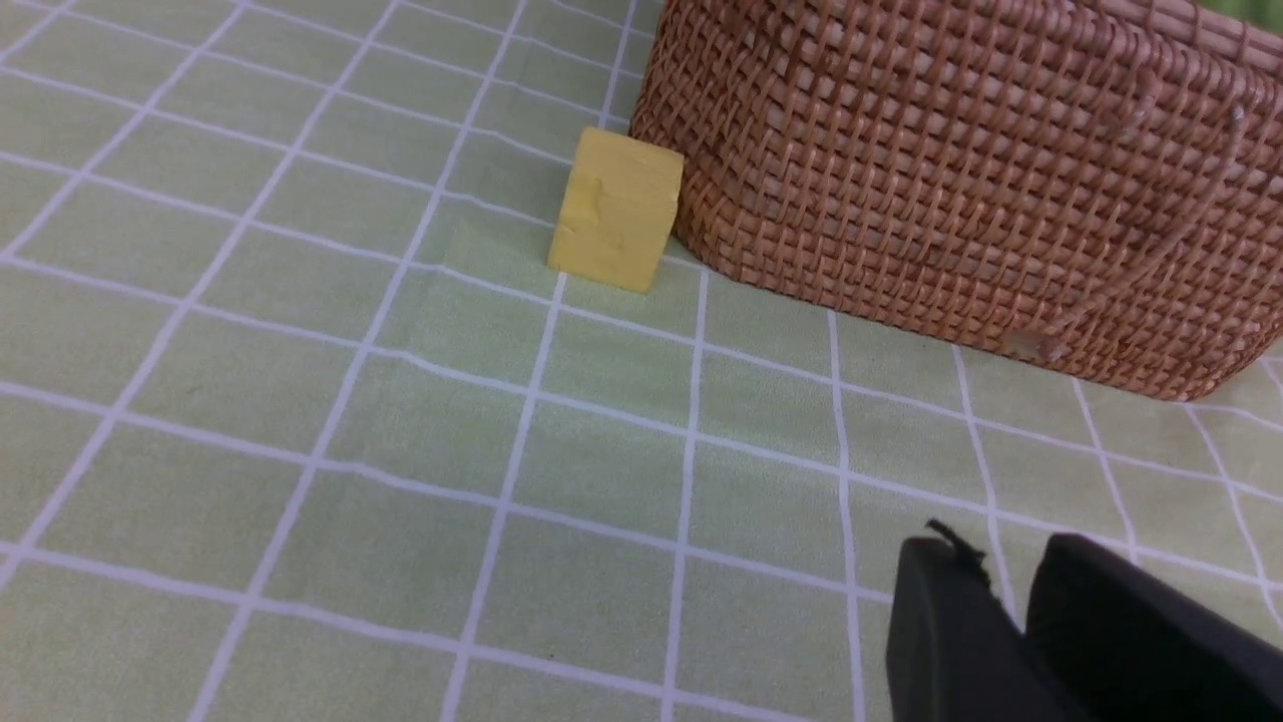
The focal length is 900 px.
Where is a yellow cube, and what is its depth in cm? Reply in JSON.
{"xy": [614, 210], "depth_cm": 27.1}
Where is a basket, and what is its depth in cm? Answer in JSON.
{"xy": [952, 170], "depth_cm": 27.2}
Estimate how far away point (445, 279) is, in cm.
27.2
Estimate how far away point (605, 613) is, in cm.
21.2
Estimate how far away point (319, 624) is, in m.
0.192
